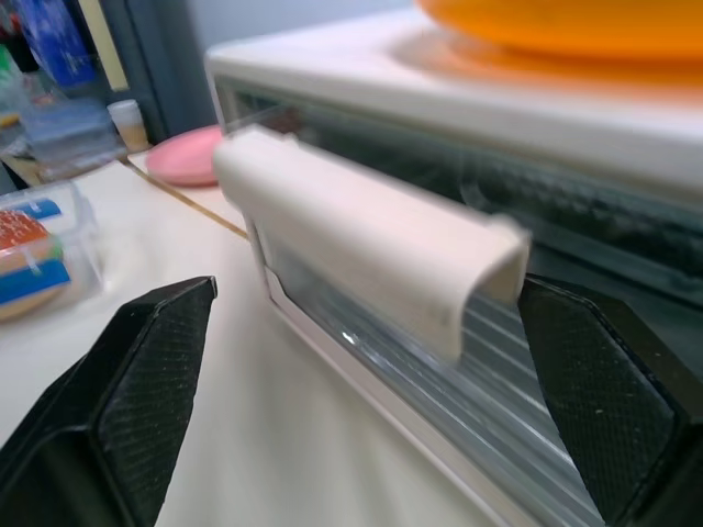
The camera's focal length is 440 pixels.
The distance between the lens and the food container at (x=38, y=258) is 32.3 cm.
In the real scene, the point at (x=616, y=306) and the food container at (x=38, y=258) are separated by 37.2 cm, point to point.
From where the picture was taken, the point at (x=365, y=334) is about 24.5 cm away.
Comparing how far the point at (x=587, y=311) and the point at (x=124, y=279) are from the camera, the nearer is the point at (x=587, y=311).
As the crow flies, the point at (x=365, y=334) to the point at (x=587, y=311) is 17.7 cm.
